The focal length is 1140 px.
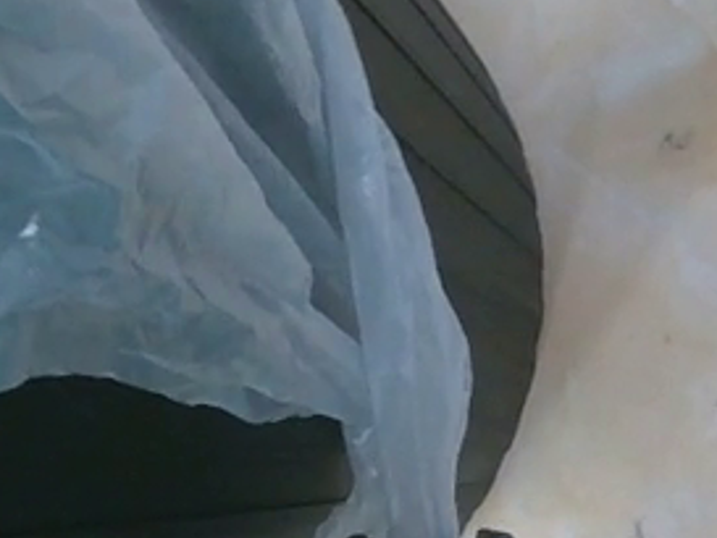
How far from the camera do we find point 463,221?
0.21m

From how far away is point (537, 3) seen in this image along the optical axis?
0.26 m

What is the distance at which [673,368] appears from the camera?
0.23 metres

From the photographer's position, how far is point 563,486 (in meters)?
0.23

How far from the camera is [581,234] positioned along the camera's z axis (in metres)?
0.24

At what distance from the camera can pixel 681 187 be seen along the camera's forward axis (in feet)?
0.77

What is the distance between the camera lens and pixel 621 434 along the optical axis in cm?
23.2

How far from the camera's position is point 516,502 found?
239 mm

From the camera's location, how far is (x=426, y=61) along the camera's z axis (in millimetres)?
206
